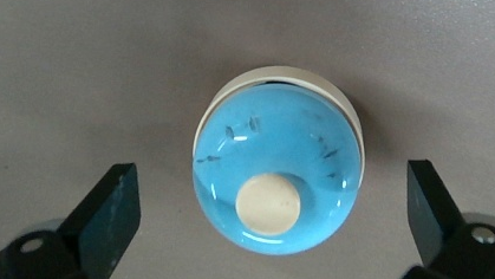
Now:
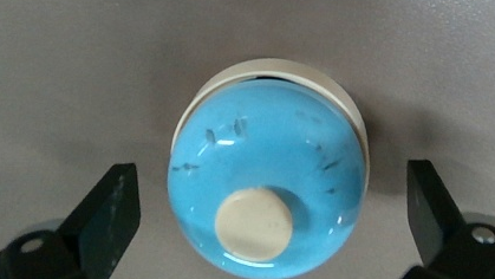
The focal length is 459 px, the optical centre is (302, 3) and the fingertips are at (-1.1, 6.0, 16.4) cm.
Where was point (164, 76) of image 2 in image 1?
[182, 75]
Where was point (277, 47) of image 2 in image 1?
[281, 54]
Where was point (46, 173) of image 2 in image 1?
[78, 163]
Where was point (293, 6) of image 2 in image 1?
[295, 19]
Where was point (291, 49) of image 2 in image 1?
[294, 55]
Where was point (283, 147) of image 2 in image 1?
[290, 140]
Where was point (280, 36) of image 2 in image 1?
[284, 44]
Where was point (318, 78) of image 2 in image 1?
[318, 82]
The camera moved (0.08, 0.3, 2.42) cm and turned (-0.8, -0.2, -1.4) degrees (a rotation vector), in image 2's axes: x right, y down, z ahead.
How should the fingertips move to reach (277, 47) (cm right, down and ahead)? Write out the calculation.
In image 1: (281, 54)
Lens distortion: small
With the camera's turn undone = (281, 54) rotated by (0.8, 0.2, 1.4) degrees = (281, 47)
Shift in x = 281 - 277 = 4 px, too small to triangulate
Depth ≈ 14.8 cm
Right of the camera = (x - centre x) * depth / focal length = (277 - 302) * 14.8 / 459 = -0.8 cm
Down from the camera = (y - centre y) * depth / focal length = (47 - 3) * 14.8 / 459 = 1.4 cm
From the fingertips = (right, down, depth) - fingertips = (-0.8, 1.4, 14.8) - (-1.1, 6.0, 16.4) = (0.3, -4.6, -1.6) cm
Would the fingertips close on that exact spot? no
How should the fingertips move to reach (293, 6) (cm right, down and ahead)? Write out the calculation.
In image 1: (295, 19)
Lens distortion: small
With the camera's turn undone = (295, 19) rotated by (0.8, 0.2, 1.4) degrees = (296, 12)
Shift in y = 12 - 6 = 6 px, too small to triangulate
Depth ≈ 14.6 cm
Right of the camera = (x - centre x) * depth / focal length = (293 - 302) * 14.6 / 459 = -0.3 cm
Down from the camera = (y - centre y) * depth / focal length = (6 - 3) * 14.6 / 459 = 0.1 cm
From the fingertips = (right, down, depth) - fingertips = (-0.3, 0.1, 14.6) - (-1.1, 6.0, 16.4) = (0.8, -5.9, -1.8) cm
Would the fingertips close on that exact spot? no
